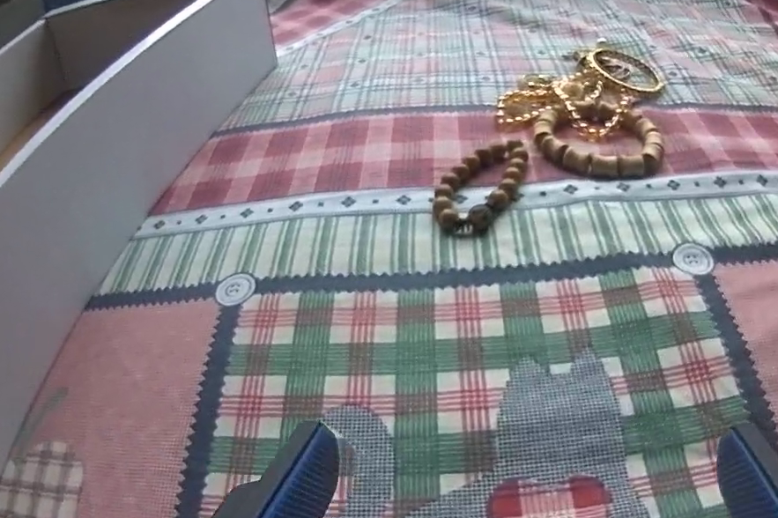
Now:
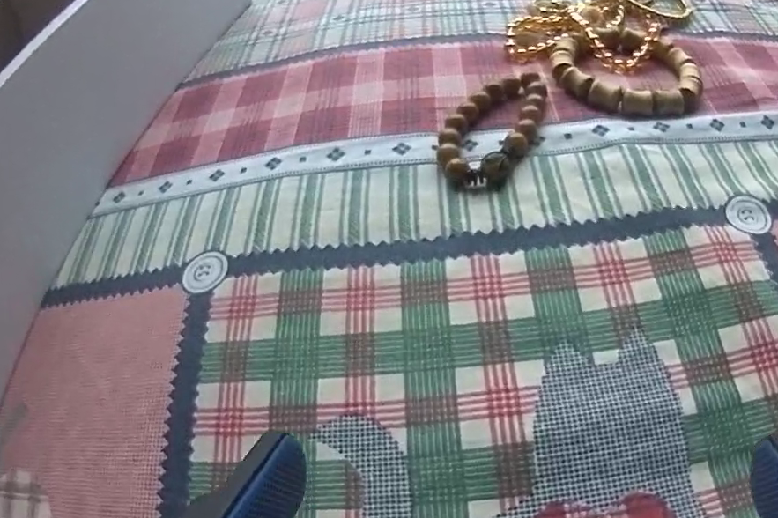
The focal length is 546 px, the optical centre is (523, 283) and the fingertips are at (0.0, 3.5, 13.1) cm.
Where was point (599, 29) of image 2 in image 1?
[577, 102]
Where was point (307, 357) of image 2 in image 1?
[318, 359]
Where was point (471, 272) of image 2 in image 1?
[455, 299]
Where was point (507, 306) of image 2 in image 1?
[483, 326]
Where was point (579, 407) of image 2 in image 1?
[535, 405]
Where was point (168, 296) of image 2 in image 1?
[202, 307]
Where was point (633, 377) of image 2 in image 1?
[582, 385]
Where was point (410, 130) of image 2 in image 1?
[412, 185]
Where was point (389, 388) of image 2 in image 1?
[383, 385]
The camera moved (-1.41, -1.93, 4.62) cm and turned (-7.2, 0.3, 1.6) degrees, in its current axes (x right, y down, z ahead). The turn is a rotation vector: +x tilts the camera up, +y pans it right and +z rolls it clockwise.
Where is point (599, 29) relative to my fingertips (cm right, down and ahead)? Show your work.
Match in image 1: (577, 102)
Lens distortion: too large to triangulate
Depth ≈ 30.0 cm
Right of the camera ≈ 4.5 cm
Down from the camera ≈ -15.2 cm
Offset = (right, down, depth) − fingertips = (4.5, -15.2, 30.0) − (0.0, 3.5, 13.1) = (4.5, -18.7, 16.9) cm
Is that point where the fingertips would close? no
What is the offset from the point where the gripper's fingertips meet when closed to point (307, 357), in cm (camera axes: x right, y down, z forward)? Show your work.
Match in image 1: (318, 359)
Lens distortion: small
Without the rotation = (318, 359) rotated by (7.2, -0.3, -1.6) degrees = (318, 296)
Disparity in y = 296 − 357 = -61 px
Pixels from centre = 296 − 283 = 13 px
Depth = (focal length × move down − pixels from centre × move ahead) ÷ disparity = (546 × (-1.93) − 13 × 4.62) ÷ (-61) = (-1053.78 − 60.06) ÷ (-61) = -1113.84 ÷ (-61) = 18.3 cm
Right of the camera ≈ -7.7 cm
Down from the camera ≈ 2.6 cm
Offset = (right, down, depth) − fingertips = (-7.7, 2.6, 18.3) − (0.0, 3.5, 13.1) = (-7.7, -0.9, 5.2) cm
Is that point where the fingertips would close? no
